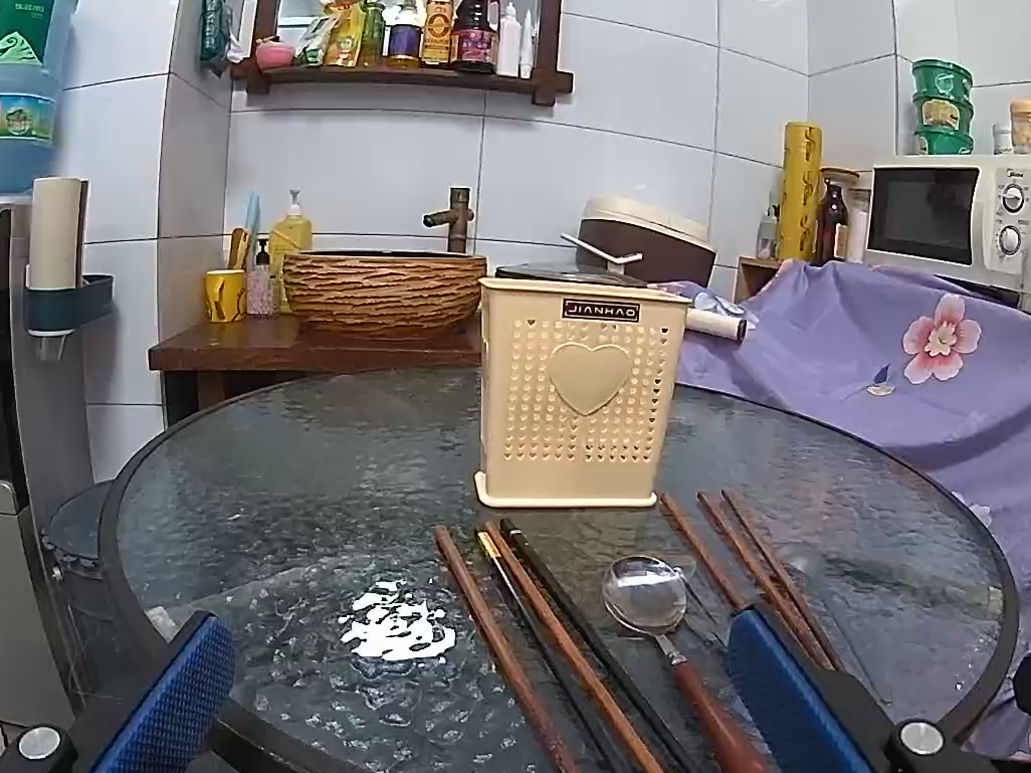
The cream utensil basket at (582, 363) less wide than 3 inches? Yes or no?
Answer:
no
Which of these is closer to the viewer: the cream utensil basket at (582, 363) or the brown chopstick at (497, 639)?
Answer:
the brown chopstick
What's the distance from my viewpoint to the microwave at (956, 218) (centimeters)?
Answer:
about 83 centimeters
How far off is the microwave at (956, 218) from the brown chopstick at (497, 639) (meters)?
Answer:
about 1.13 meters
